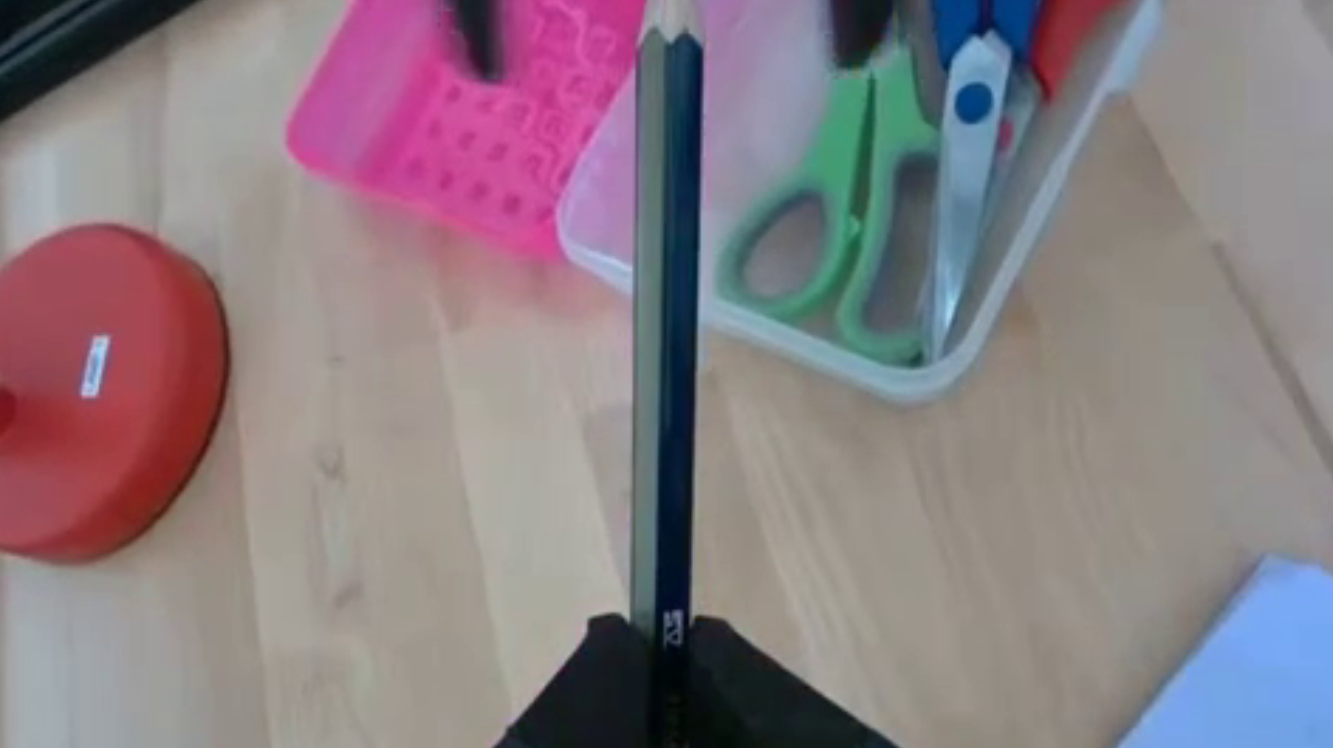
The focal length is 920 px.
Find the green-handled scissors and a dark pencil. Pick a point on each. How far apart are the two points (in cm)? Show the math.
Green-handled scissors: pixel (874, 134), depth: about 28.1 cm
Dark pencil: pixel (667, 261), depth: about 9.2 cm
Difference in the image plane: about 12.1 cm
Depth difference = 28.1 - 9.2 = 18.9 cm
Total distance = sqrt(difference in the image plane^2 + depth difference^2) = sqrt(12.1^2 + 18.9^2) = 22.4 cm
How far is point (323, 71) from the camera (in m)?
0.35
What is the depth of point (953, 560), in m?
0.25
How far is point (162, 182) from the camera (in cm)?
41.9
